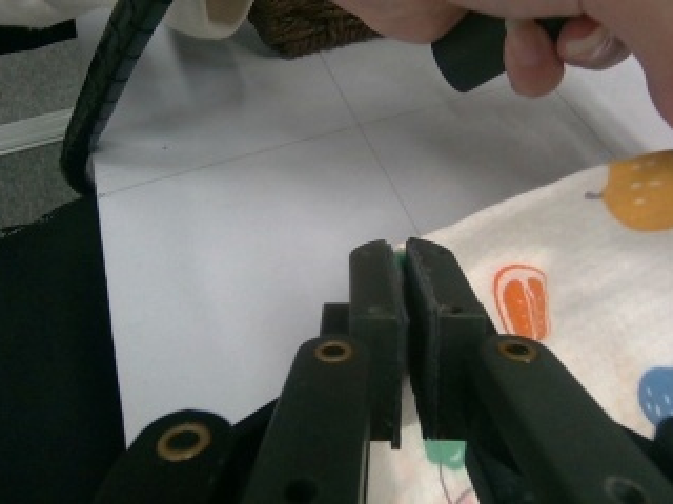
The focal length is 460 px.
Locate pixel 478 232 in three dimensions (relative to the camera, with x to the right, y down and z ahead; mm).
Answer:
(48, -7, 153)

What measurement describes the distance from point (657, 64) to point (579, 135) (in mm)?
87

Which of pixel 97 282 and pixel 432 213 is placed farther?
pixel 97 282

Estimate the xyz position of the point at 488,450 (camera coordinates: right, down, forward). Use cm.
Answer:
(2.3, 3.0, 6.8)

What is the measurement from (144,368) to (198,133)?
9.9 centimetres

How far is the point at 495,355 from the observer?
0.069m

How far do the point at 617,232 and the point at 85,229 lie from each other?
0.225 m

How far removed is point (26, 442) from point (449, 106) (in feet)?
0.678

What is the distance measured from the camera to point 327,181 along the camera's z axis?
0.179 meters

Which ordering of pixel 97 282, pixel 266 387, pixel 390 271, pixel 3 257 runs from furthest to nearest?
pixel 3 257
pixel 97 282
pixel 266 387
pixel 390 271

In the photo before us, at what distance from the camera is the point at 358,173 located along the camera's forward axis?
0.181 meters

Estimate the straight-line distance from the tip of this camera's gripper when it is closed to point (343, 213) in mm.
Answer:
64

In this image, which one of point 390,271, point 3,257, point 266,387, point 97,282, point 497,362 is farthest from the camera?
point 3,257

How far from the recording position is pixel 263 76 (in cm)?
21.0

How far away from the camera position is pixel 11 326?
0.624 feet

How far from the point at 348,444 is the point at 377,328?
0.084ft

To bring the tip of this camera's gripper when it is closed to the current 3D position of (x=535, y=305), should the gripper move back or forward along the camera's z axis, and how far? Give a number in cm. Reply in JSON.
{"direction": "forward", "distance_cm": 2.4}

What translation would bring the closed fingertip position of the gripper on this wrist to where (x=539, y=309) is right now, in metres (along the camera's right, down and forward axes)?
(0.048, 0.011, 0.024)

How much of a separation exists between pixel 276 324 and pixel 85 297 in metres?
0.093

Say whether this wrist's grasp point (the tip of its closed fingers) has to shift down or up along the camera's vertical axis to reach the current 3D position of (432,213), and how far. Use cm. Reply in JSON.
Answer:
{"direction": "up", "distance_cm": 2.1}

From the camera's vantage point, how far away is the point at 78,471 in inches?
5.97

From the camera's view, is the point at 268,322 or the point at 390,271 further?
the point at 268,322

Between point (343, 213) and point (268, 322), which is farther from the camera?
point (343, 213)

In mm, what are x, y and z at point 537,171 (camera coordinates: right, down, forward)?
(81, -33, 180)

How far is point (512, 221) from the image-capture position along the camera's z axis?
6.06 inches

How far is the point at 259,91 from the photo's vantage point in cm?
20.5

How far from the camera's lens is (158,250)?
165 mm
